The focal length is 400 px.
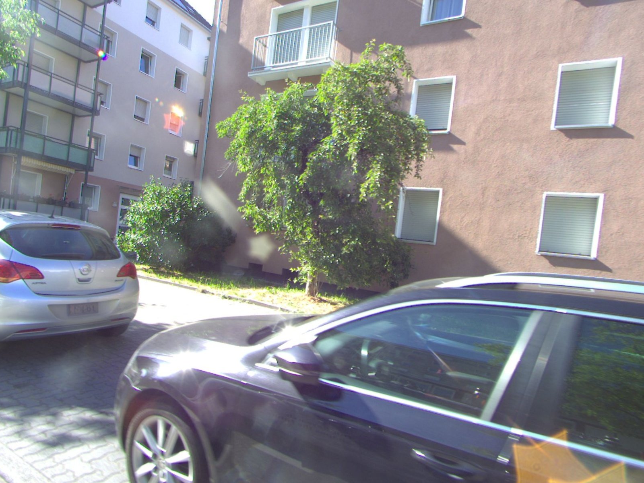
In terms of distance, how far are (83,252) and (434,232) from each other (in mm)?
8385

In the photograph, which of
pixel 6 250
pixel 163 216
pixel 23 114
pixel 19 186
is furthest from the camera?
pixel 19 186

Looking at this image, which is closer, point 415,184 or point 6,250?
point 6,250

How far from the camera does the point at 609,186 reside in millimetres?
8607

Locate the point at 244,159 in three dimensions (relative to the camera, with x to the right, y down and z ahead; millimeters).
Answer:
(-1634, -1662, 8369)

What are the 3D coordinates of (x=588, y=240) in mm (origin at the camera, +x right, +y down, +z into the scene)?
(5861, -7, 8975)

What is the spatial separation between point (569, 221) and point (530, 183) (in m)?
1.17

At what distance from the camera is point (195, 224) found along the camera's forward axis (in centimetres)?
1176

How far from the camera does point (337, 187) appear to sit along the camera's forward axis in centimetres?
778

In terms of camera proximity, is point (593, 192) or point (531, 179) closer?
point (593, 192)

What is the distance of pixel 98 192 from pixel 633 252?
23741 millimetres

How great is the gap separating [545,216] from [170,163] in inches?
943

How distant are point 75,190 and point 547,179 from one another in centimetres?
2188

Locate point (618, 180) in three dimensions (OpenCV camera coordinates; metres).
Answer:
(6.15, -1.22, 8.53)

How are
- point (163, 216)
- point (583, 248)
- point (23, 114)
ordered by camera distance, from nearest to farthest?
point (583, 248), point (163, 216), point (23, 114)

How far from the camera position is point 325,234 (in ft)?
31.3

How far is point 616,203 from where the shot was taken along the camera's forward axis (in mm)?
8516

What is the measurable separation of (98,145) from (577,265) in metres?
23.5

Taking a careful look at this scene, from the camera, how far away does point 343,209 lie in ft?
28.8

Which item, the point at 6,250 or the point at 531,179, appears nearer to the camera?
the point at 6,250

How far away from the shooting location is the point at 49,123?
1965 cm

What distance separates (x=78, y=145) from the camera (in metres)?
21.0

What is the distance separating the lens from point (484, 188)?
9.73m
